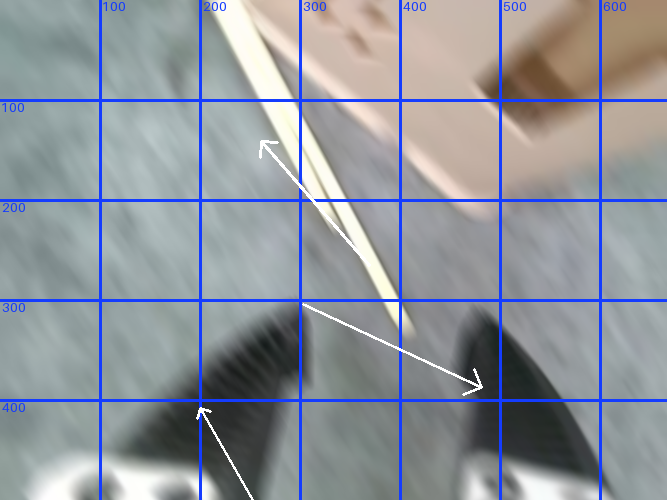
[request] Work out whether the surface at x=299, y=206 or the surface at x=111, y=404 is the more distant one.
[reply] surface at x=299, y=206
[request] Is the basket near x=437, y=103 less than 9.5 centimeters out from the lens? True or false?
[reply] false
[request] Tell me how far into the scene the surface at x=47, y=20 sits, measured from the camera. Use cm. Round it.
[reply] 16
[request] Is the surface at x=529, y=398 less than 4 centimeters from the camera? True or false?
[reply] false
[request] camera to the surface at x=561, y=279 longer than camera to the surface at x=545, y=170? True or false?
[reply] true
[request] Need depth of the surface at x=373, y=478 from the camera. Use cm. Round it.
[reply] 17
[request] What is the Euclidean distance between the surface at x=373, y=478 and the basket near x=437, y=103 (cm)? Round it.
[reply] 14
